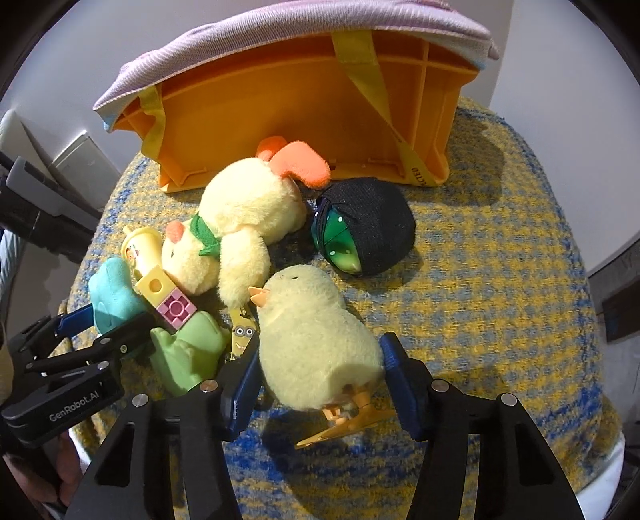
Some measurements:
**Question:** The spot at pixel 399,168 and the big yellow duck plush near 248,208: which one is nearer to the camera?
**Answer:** The big yellow duck plush near 248,208.

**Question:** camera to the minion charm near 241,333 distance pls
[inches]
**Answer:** 5.3 inches.

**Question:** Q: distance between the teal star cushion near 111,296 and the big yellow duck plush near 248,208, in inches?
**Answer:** 4.4 inches.

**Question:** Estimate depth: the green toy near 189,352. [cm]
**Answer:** 11.9 centimeters.

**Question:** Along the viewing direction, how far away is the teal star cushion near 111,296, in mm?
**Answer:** 118 millimeters.

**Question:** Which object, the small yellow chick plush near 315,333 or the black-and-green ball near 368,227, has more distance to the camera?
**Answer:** The black-and-green ball.

